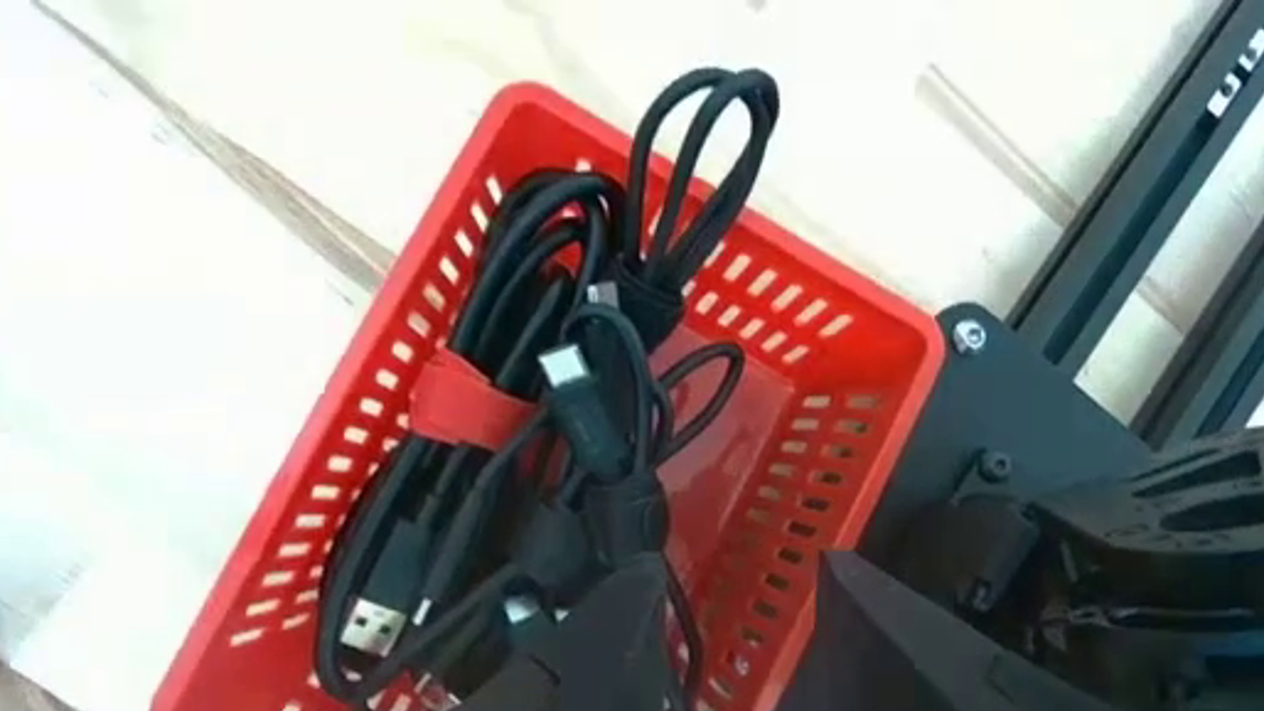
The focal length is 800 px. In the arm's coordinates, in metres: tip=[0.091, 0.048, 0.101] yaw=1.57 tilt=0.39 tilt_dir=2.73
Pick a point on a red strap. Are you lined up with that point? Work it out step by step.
Red strap: at (463, 409)
Spot straight below the gripper: (667, 530)
Error right in the image ≈ -0.045 m
Error up in the image ≈ 0.027 m
Image right, in the arm's axes = (cos(yaw), sin(yaw)) = (cos(1.57), sin(1.57)) = (0.001, 1.000)
Image up, in the arm's axes = (-sin(yaw), cos(yaw)) = (-1.000, 0.001)
Move = error right · image right + error up · image up = -0.045 · (0.001, 1.000) + 0.027 · (-1.000, 0.001) = (-0.027, -0.045) m
New position = tip + move = (0.091, 0.048) + (-0.027, -0.045) = (0.064, 0.003) m
Length of the move = √((-0.027)² + (-0.045)²) = 0.052 m
Lined up (within 0.02 m)? 0.052 ≥ 0.02, so no
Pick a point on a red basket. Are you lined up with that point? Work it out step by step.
Red basket: at (773, 483)
Spot straight below the gripper: (667, 530)
Error right in the image ≈ 0.034 m
Error up in the image ≈ 0.009 m
Image right, in the arm's axes = (cos(yaw), sin(yaw)) = (cos(1.57), sin(1.57)) = (0.001, 1.000)
Image up, in the arm's axes = (-sin(yaw), cos(yaw)) = (-1.000, 0.001)
Move = error right · image right + error up · image up = 0.034 · (0.001, 1.000) + 0.009 · (-1.000, 0.001) = (-0.009, 0.034) m
New position = tip + move = (0.091, 0.048) + (-0.009, 0.034) = (0.082, 0.082) m
Length of the move = √((-0.009)² + 0.034²) = 0.035 m
Lined up (within 0.02 m)? 0.035 ≥ 0.02, so no
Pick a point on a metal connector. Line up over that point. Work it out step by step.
Metal connector: at (375, 626)
Spot straight below the gripper: (667, 530)
Error right in the image ≈ -0.066 m
Error up in the image ≈ -0.021 m
Image right, in the arm's axes = (cos(yaw), sin(yaw)) = (cos(1.57), sin(1.57)) = (0.001, 1.000)
Image up, in the arm's axes = (-sin(yaw), cos(yaw)) = (-1.000, 0.001)
Move = error right · image right + error up · image up = -0.066 · (0.001, 1.000) + (-0.021) · (-1.000, 0.001) = (0.021, -0.066) m
New position = tip + move = (0.091, 0.048) + (0.021, -0.066) = (0.112, -0.018) m
Length of the move = √(0.021² + (-0.066)²) = 0.069 m
Lined up before moving (within 0.02 m)? 0.069 ≥ 0.02, so no
